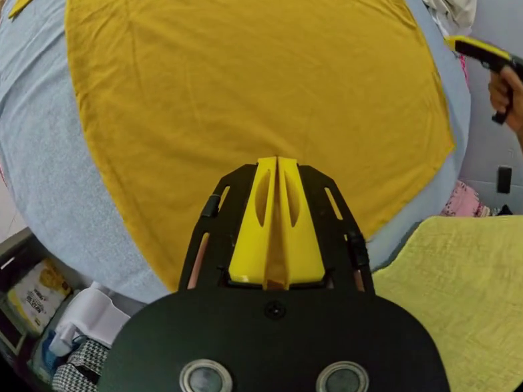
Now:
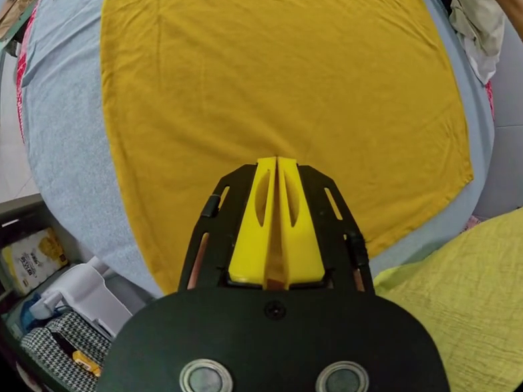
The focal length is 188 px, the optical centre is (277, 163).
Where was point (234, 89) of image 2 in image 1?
[225, 93]
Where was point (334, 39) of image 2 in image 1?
[316, 28]
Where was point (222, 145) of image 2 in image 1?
[222, 153]
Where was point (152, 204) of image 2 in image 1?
[160, 226]
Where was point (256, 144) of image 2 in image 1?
[255, 147]
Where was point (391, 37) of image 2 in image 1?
[369, 20]
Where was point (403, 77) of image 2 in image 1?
[384, 59]
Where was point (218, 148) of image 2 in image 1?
[218, 157]
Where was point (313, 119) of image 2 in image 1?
[307, 113]
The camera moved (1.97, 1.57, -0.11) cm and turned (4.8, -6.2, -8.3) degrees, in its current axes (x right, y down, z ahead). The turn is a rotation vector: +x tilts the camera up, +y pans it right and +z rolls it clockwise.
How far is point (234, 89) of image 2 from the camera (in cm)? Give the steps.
Match in image 1: (225, 93)
Lens distortion: small
With the camera's turn undone = (225, 93) rotated by (-4.8, 6.2, 8.3) degrees = (256, 107)
Parallax in x = 256 - 234 = 22 px
Pixels from centre = 256 - 277 = -21 px
Depth = (focal length * move right - pixels from centre * move ahead) / parallax = (188 * 1.97 - (-21) * (-0.11)) / 22 = (370.36 - 2.31) / 22 = 368.05 / 22 = 16.7 cm
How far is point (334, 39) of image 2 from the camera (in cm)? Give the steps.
Match in image 1: (316, 28)
Lens distortion: too large to triangulate
Depth ≈ 19.2 cm
